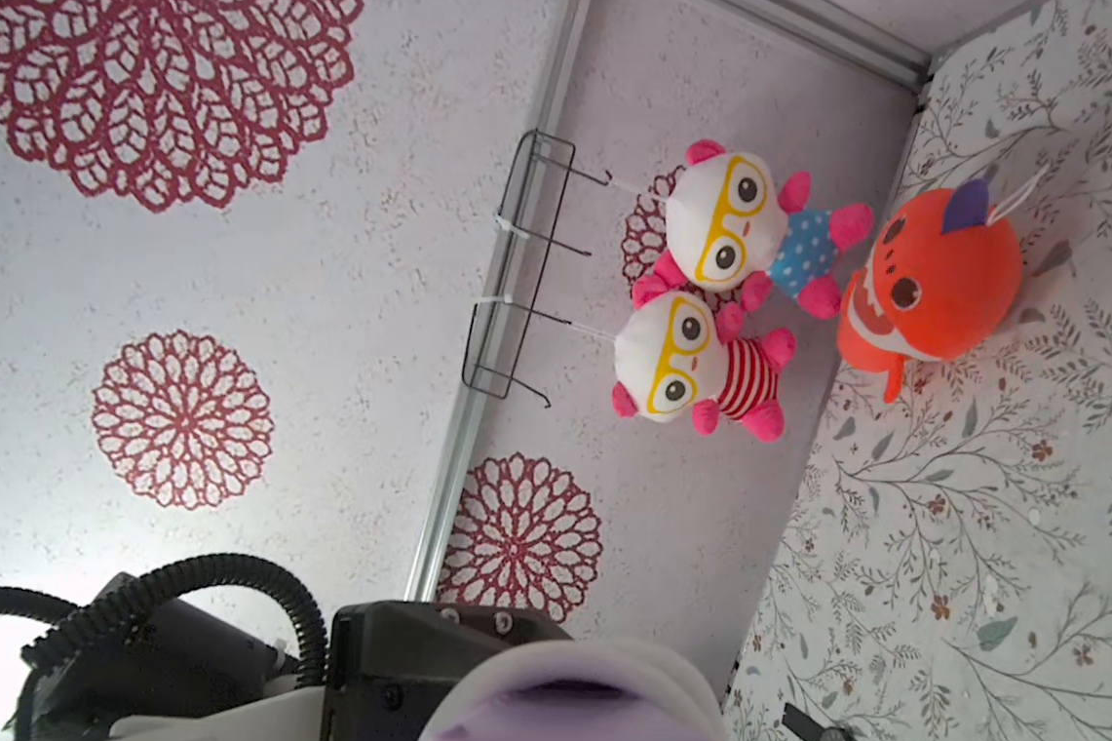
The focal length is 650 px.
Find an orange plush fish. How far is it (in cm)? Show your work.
Pixel: (930, 295)
Edge pixels: (886, 227), (967, 351)
Size in pixels = sqrt((967 - 886)**2 + (351 - 227)**2) = 148 px
Physical size ~ 10.5 cm
Depth = focal length * physical size / size in pixels = 650 * 10.5 / 148 = 46.1 cm
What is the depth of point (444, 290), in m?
0.685
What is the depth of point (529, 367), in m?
0.714
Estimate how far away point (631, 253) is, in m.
0.704
